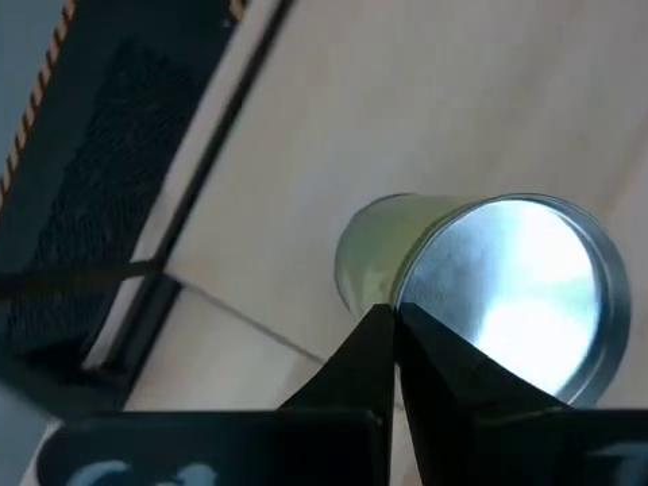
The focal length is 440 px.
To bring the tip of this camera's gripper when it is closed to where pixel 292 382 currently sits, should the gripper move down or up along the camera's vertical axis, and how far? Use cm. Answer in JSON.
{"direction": "down", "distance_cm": 7.4}

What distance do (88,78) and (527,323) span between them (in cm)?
67.8

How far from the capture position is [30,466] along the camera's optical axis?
0.332 m

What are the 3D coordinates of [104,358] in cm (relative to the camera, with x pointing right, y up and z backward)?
(-14.7, -7.8, -30.2)

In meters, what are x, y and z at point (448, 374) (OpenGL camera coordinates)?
(0.020, -0.021, -0.068)

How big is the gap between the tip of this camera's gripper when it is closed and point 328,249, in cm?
13.8

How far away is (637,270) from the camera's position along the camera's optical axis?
10.05 inches

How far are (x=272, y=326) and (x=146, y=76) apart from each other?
0.490 metres

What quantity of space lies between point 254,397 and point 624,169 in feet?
0.922

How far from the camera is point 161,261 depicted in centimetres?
25.9

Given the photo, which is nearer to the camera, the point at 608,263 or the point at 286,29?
the point at 608,263

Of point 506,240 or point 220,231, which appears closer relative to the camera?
point 506,240

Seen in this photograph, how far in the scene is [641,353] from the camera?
25.6 centimetres

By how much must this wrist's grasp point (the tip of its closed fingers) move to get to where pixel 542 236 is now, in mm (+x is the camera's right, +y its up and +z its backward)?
(43, 22, -10)

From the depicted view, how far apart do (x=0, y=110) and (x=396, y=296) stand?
1441mm

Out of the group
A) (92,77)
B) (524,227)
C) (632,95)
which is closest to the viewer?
(524,227)

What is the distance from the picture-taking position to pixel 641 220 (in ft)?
0.835

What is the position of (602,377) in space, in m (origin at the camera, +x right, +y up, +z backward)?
(0.084, -0.040, -0.125)

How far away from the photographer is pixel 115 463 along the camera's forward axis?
0.121ft

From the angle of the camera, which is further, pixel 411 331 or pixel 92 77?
pixel 92 77

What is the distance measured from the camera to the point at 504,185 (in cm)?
22.6

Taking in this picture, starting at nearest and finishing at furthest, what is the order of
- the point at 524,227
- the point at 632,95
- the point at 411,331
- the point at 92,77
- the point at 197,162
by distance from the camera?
the point at 411,331 → the point at 524,227 → the point at 632,95 → the point at 197,162 → the point at 92,77

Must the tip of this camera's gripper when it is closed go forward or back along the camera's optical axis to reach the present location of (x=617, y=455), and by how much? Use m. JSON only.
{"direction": "back", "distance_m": 0.075}

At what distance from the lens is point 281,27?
246 millimetres

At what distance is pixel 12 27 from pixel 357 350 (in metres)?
1.491

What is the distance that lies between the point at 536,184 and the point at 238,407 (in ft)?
0.781

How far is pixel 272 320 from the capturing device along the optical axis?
0.825 ft
